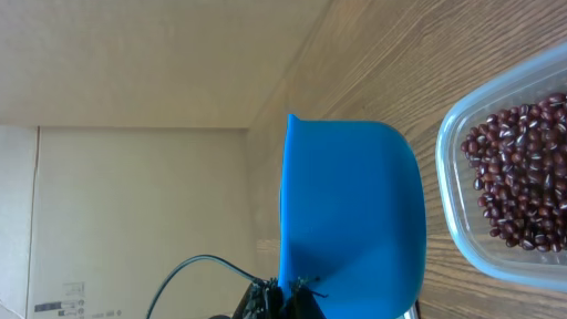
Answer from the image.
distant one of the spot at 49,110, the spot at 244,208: the spot at 244,208
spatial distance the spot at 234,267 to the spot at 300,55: 70.0 cm
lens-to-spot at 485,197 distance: 23.7 cm
